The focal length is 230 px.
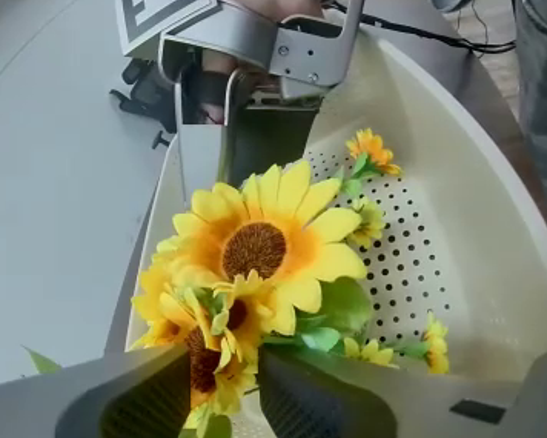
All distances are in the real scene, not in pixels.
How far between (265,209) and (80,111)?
2.268 meters

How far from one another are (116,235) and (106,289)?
18.30 inches

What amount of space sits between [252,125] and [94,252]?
1.972 metres

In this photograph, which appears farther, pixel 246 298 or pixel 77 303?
pixel 77 303

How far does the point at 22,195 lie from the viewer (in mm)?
1098

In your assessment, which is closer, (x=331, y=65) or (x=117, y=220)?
(x=331, y=65)

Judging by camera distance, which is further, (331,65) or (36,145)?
(36,145)

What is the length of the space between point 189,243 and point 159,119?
214.1cm

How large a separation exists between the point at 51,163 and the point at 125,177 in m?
0.625

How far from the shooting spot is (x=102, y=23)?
1521mm

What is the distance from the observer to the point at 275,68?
0.119 m

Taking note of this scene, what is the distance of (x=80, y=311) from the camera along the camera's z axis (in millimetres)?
1366

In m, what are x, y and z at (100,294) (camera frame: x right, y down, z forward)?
(-1.384, 0.621, 1.505)

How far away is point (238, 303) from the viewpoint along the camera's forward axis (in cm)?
8.4

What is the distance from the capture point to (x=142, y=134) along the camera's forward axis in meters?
1.864

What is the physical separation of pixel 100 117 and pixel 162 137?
1.990 feet

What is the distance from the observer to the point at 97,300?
4.863 ft

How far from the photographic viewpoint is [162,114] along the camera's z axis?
1750 mm

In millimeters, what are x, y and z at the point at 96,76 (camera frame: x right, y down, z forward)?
(-1537, -1332, 1525)

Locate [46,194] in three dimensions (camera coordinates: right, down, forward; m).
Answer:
(-1.684, -0.204, 1.243)

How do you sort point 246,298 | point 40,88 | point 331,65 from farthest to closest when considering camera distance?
1. point 40,88
2. point 331,65
3. point 246,298

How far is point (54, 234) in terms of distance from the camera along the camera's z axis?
1.274 metres

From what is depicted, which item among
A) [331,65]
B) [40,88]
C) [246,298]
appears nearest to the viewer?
[246,298]
